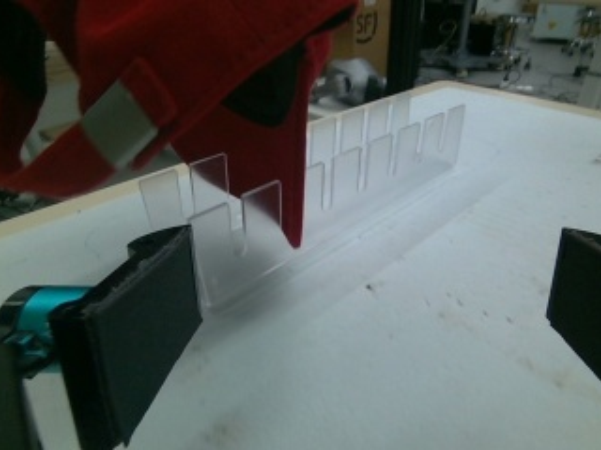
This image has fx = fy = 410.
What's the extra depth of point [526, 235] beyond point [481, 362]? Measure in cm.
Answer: 11.4 centimetres
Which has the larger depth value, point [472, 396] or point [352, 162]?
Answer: Point [352, 162]
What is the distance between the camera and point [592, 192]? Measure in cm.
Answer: 40.3 centimetres
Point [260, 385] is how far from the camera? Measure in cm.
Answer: 22.1 centimetres
